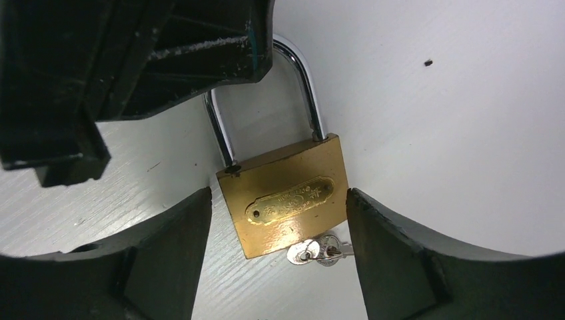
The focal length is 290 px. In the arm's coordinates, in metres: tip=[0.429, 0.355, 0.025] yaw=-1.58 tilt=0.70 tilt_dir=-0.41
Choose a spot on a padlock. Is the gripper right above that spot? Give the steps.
Padlock: at (283, 187)
Where the gripper would land: (277, 193)
Error right in the picture ≈ 0.002 m
Error up in the picture ≈ 0.004 m
Picture right, in the arm's axes = (cos(yaw), sin(yaw)) = (cos(-1.58), sin(-1.58)) = (-0.009, -1.000)
Picture up, in the arm's axes = (-sin(yaw), cos(yaw)) = (1.000, -0.009)
Move = error right · picture right + error up · picture up = 0.002 · (-0.009, -1.000) + 0.004 · (1.000, -0.009) = (0.004, -0.002) m
Goal = tip + move = (0.429, 0.355) + (0.004, -0.002) = (0.433, 0.353) m
Distance to move = √(0.004² + (-0.002)²) = 0.004 m
Lined up (within 0.02 m)? 0.004 < 0.02, so yes
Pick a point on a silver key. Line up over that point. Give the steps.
Silver key: at (302, 253)
Where the gripper would land: (277, 193)
Error right in the picture ≈ 0.020 m
Error up in the picture ≈ -0.048 m
Picture right, in the arm's axes = (cos(yaw), sin(yaw)) = (cos(-1.58), sin(-1.58)) = (-0.009, -1.000)
Picture up, in the arm's axes = (-sin(yaw), cos(yaw)) = (1.000, -0.009)
Move = error right · picture right + error up · picture up = 0.020 · (-0.009, -1.000) + (-0.048) · (1.000, -0.009) = (-0.048, -0.020) m
Goal = tip + move = (0.429, 0.355) + (-0.048, -0.020) = (0.381, 0.335) m
Distance to move = √((-0.048)² + (-0.020)²) = 0.052 m
Lined up before the move (within 0.02 m)? 0.052 ≥ 0.02, so no
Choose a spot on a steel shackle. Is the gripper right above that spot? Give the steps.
Steel shackle: at (283, 47)
Where the gripper would land: (277, 193)
Error right in the picture ≈ 0.005 m
Error up in the picture ≈ 0.072 m
Picture right, in the arm's axes = (cos(yaw), sin(yaw)) = (cos(-1.58), sin(-1.58)) = (-0.009, -1.000)
Picture up, in the arm's axes = (-sin(yaw), cos(yaw)) = (1.000, -0.009)
Move = error right · picture right + error up · picture up = 0.005 · (-0.009, -1.000) + 0.072 · (1.000, -0.009) = (0.072, -0.006) m
Goal = tip + move = (0.429, 0.355) + (0.072, -0.006) = (0.501, 0.349) m
Distance to move = √(0.072² + (-0.006)²) = 0.072 m
Lined up (within 0.02 m)? 0.072 ≥ 0.02, so no
